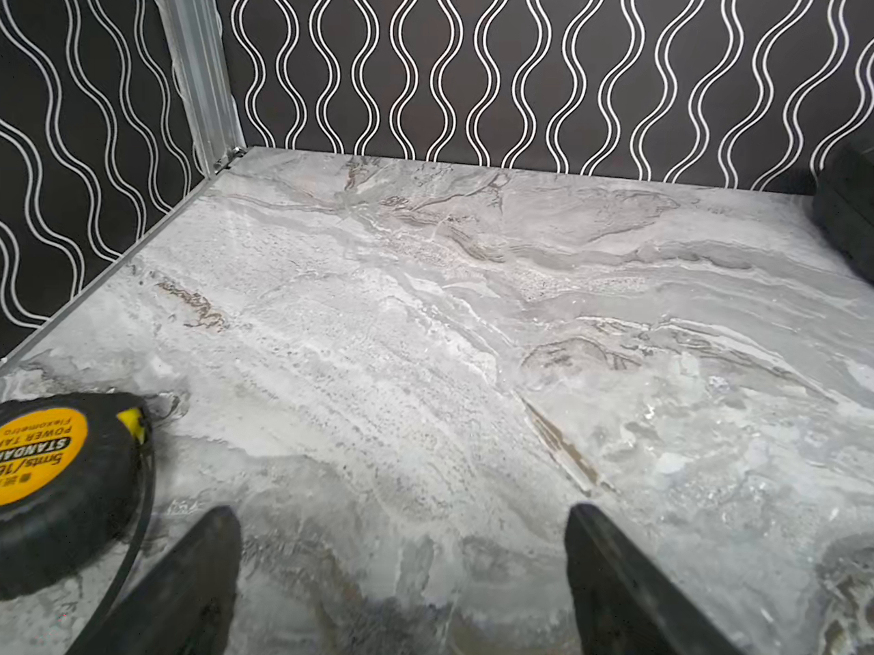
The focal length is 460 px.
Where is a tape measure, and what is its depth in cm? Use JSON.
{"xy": [22, 499], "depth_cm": 15.2}
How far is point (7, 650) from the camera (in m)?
0.150
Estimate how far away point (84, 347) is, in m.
0.255
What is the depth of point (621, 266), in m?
0.325
